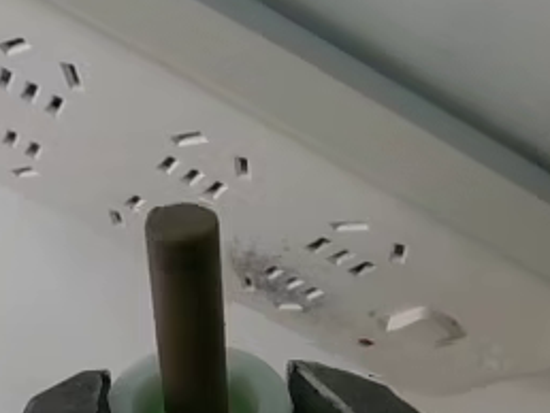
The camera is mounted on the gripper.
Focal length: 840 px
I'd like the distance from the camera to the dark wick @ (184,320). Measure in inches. 3.3 in.
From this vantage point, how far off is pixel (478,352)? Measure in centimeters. 22.8 cm.
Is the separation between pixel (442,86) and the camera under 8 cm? No.
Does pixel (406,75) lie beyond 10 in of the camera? No.
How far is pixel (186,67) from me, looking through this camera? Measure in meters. 0.166 m.
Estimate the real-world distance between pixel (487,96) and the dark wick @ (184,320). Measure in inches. 5.1 in.
